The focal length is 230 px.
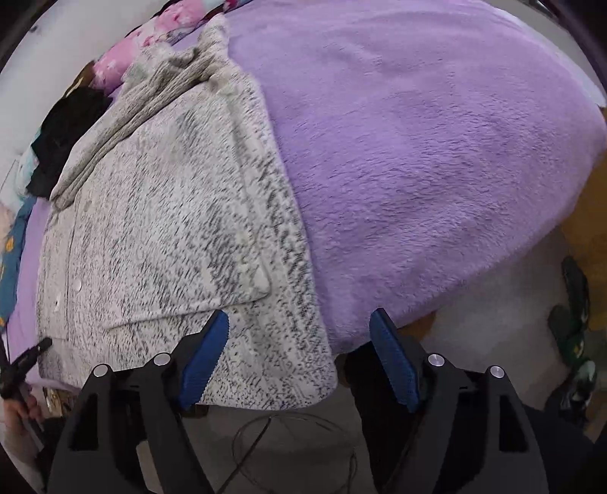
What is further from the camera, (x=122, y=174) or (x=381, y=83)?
(x=122, y=174)

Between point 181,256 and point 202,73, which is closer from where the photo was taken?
point 181,256

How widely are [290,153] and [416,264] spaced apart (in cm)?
11.0

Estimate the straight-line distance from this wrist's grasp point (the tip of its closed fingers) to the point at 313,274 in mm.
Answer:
26

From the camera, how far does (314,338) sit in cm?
12.5

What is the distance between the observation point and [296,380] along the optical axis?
0.419 ft

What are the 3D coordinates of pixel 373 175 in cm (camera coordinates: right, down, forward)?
(4.5, -4.8, 13.3)

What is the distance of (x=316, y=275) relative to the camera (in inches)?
5.15

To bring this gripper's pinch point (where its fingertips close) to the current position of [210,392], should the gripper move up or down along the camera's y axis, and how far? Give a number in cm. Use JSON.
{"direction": "down", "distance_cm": 6.4}

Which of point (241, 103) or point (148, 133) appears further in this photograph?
point (148, 133)

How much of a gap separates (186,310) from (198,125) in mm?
153

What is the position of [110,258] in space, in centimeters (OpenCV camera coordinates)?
(-18.7, 0.4, 17.7)

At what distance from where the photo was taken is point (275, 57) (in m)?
0.22

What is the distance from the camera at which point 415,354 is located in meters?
0.07

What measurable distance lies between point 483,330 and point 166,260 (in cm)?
81.8

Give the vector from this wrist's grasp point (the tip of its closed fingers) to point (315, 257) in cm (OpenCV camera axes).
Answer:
(0.8, -3.4, 0.1)

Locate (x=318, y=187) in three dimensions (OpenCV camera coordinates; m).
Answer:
(0.012, -0.041, 0.140)

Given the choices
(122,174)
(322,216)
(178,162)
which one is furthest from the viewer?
(122,174)

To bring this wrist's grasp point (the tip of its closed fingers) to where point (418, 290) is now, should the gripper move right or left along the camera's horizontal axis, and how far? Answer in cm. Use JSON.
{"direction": "right", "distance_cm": 6.7}

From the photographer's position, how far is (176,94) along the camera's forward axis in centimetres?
22.0

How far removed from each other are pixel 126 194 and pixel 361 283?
0.784 ft

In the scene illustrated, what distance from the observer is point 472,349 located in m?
0.54

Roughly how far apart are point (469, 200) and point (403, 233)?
0.05m

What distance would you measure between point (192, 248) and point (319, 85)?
0.18 meters

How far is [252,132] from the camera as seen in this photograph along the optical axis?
0.15 meters

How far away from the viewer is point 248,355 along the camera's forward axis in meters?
0.13

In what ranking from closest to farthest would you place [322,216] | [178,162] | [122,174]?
1. [322,216]
2. [178,162]
3. [122,174]
